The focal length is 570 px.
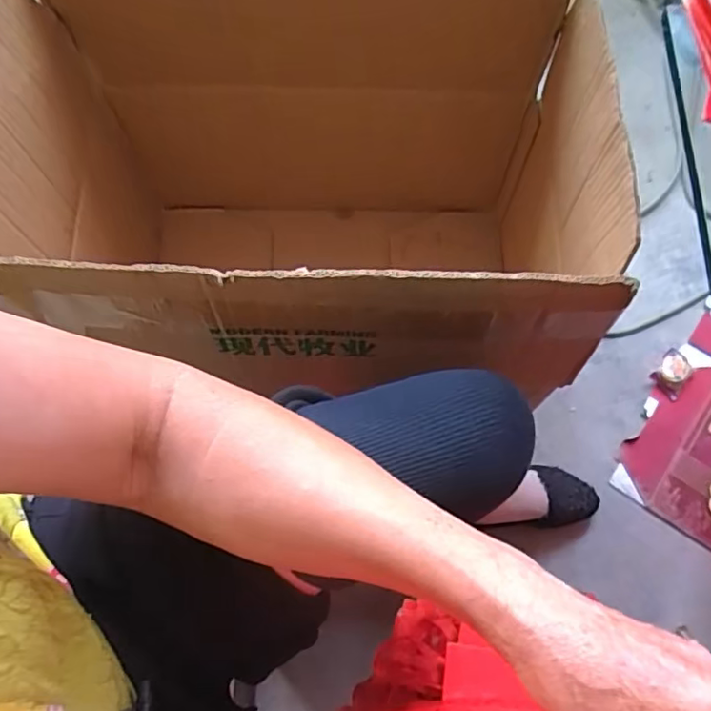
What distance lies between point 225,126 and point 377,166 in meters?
0.22

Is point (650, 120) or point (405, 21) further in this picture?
point (650, 120)

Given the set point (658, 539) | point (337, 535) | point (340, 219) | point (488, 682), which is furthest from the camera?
point (340, 219)

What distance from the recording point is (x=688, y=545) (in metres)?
0.74

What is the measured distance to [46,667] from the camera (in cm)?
26.2

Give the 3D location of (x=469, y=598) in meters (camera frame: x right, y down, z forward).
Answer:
(0.052, 0.112, 0.244)

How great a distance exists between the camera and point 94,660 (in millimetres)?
311

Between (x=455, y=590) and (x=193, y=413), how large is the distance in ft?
0.52

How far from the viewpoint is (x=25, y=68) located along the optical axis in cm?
59.0

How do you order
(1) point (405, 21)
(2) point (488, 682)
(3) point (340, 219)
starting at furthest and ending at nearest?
1. (3) point (340, 219)
2. (1) point (405, 21)
3. (2) point (488, 682)

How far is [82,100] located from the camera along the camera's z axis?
68.0 centimetres

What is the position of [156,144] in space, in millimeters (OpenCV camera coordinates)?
(-276, -288, 848)

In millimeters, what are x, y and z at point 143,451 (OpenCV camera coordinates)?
(-112, 53, 303)

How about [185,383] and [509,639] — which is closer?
[509,639]

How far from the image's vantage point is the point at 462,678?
45.9cm

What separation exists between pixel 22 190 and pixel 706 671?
2.134 ft

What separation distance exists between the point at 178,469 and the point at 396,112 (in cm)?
63.7

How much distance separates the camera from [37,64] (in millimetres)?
606

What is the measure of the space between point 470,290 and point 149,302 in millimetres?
265

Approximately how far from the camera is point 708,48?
1.282 feet

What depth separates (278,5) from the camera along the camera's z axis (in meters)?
0.65

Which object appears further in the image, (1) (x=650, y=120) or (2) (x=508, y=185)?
(1) (x=650, y=120)

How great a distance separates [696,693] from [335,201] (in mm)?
844
